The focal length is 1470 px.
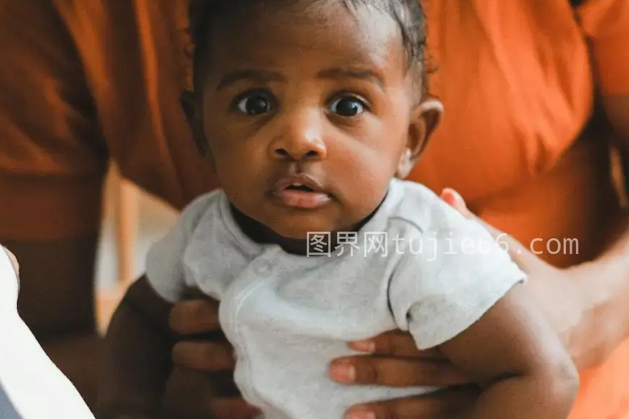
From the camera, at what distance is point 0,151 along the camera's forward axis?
1214 mm

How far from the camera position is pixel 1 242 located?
1256 mm

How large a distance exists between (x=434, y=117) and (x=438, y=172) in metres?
0.12

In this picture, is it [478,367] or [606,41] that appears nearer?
[478,367]

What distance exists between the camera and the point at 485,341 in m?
0.89

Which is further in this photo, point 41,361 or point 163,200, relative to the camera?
point 163,200

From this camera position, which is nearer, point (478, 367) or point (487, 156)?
point (478, 367)

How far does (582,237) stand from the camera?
118cm

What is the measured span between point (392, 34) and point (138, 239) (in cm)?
253

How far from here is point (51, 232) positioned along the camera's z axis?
48.9 inches

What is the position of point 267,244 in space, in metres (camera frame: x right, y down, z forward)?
(-0.03, 0.02, 1.00)

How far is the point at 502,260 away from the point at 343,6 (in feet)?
0.62

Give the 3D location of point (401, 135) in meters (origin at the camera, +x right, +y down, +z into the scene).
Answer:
(0.06, -0.05, 0.95)

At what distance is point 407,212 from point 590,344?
181 millimetres

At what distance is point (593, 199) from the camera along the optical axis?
1185 mm

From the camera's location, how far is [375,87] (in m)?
0.93

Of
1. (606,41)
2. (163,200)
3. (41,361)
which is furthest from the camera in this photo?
(163,200)

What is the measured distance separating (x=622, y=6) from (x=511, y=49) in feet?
0.28

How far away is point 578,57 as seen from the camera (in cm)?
109

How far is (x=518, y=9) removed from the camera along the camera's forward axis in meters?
1.09

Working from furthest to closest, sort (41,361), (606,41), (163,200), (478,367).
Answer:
(163,200)
(606,41)
(478,367)
(41,361)

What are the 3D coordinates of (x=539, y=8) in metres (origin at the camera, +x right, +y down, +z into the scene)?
(0.17, -0.15, 1.09)

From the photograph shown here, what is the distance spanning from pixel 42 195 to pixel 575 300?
0.47 meters
